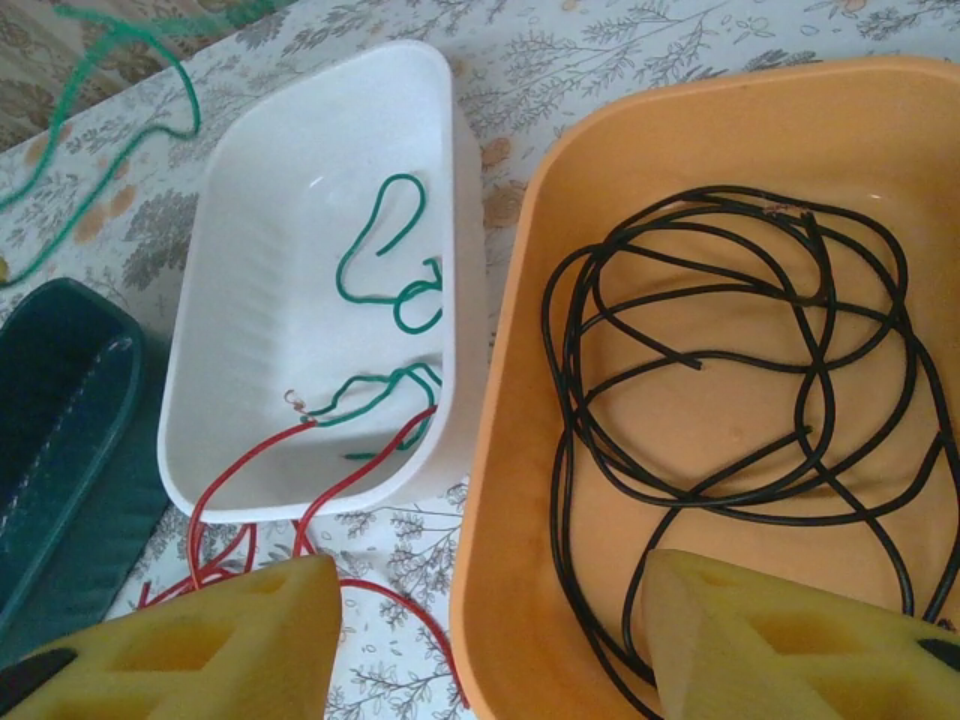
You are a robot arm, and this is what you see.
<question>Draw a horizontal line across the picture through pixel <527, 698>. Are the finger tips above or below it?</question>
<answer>The finger tips appear above pixel <527, 698> in the picture.</answer>
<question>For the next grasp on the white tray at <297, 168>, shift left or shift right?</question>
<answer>The answer is left.</answer>
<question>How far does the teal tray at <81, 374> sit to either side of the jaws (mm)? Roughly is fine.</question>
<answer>Around 291 millimeters to the left.</answer>
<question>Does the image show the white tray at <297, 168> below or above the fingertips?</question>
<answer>The white tray at <297, 168> appears above the fingertips in the image.</answer>
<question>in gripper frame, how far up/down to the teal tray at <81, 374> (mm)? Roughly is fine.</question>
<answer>The gripper should go 116 millimeters down.</answer>
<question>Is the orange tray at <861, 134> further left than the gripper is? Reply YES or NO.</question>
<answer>NO</answer>
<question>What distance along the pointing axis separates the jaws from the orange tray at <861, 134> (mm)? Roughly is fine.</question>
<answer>160 millimeters.</answer>
